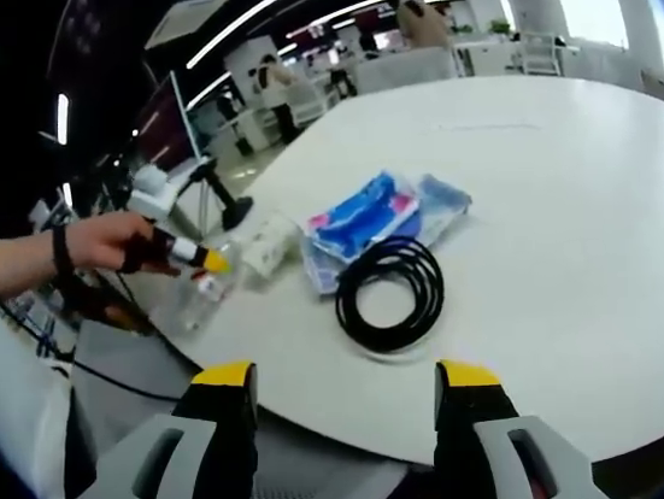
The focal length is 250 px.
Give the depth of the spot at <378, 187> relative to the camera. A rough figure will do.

32 centimeters

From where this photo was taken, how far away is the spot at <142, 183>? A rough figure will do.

27 centimeters

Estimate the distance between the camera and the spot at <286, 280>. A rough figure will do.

33 centimeters

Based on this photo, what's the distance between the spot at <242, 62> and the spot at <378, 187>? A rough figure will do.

497 centimeters

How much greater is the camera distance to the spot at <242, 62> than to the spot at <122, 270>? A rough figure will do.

330 centimeters

